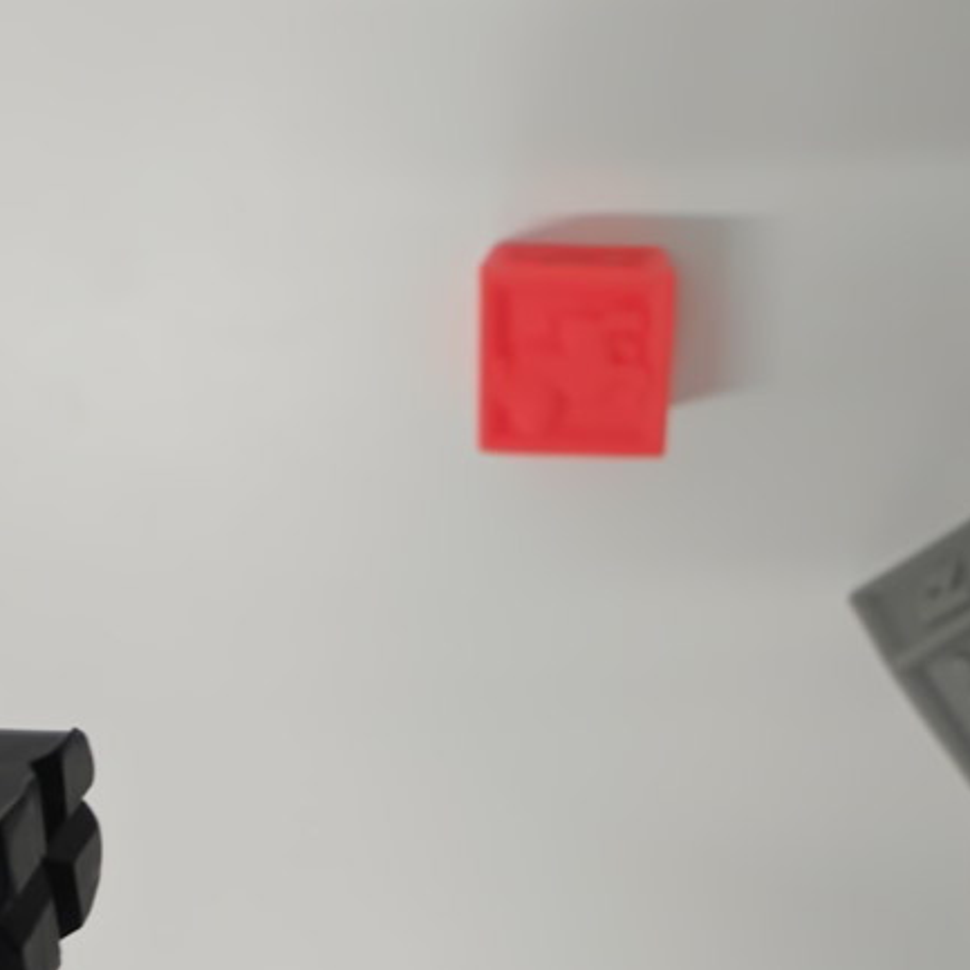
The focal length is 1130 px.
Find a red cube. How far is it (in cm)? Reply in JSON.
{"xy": [579, 319], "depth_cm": 31.5}
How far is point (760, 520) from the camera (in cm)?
38.3
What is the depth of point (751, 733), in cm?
40.6
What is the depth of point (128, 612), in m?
0.397
